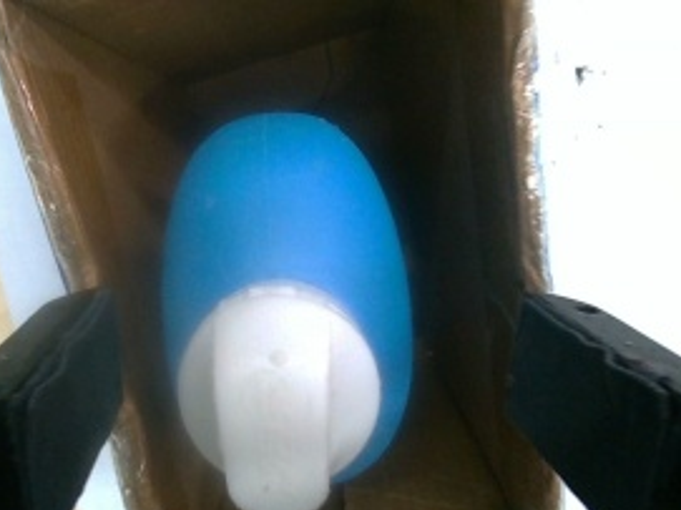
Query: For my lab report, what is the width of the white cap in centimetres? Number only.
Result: 3
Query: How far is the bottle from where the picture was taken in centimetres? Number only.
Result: 9
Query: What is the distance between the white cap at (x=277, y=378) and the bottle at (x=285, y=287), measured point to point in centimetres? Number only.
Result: 2
